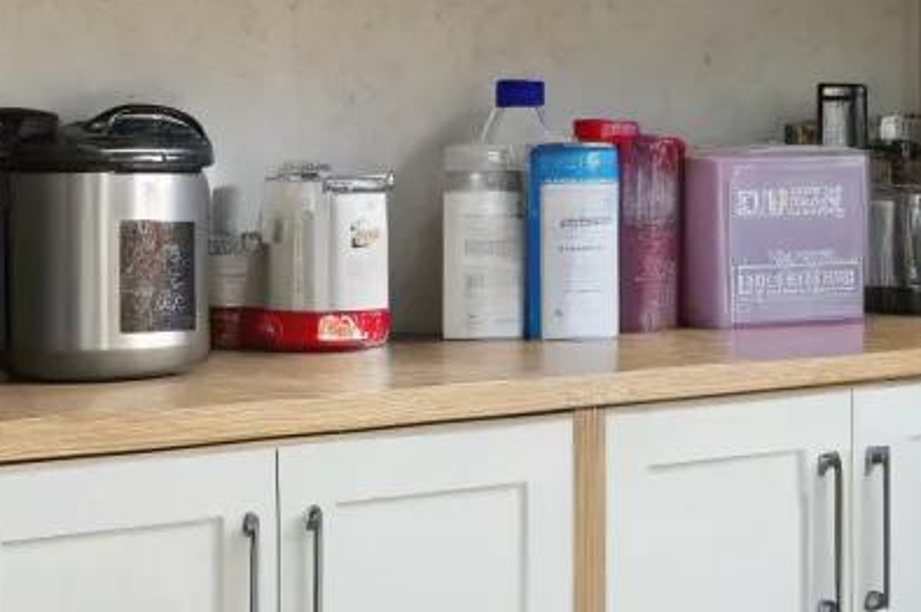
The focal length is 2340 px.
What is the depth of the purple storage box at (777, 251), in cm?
310.2
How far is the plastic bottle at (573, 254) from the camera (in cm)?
291.8
